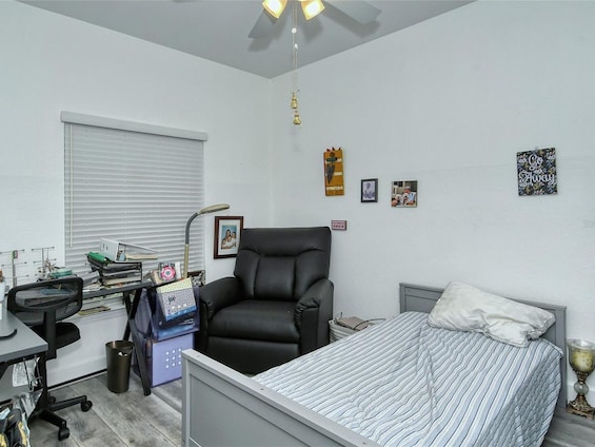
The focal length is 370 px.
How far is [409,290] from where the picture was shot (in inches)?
117

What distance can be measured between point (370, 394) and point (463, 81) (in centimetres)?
227

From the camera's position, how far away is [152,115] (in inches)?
123

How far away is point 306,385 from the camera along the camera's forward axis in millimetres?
1595

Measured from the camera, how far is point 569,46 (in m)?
2.31

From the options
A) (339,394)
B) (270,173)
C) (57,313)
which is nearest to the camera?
(339,394)

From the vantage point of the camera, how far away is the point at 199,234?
139 inches

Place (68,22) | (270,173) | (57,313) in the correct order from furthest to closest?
1. (270,173)
2. (68,22)
3. (57,313)

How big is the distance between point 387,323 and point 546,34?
82.4 inches

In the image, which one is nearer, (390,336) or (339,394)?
(339,394)

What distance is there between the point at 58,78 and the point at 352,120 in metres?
2.35

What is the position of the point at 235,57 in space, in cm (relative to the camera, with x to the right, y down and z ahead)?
(-58, -156, 346)

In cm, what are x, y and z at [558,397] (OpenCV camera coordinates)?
(159, 106, 232)

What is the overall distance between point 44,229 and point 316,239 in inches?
83.0

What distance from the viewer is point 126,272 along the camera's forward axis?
2570 mm

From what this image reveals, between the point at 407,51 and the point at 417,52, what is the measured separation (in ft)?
0.31

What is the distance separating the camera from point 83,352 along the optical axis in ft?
9.12

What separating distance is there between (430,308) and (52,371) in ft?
9.23

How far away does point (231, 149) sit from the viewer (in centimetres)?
375

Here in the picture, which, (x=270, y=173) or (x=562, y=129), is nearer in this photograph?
(x=562, y=129)

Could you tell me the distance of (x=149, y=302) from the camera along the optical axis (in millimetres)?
2741

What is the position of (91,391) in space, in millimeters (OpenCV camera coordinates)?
(-1447, 1176, 2551)

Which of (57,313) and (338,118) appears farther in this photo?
(338,118)
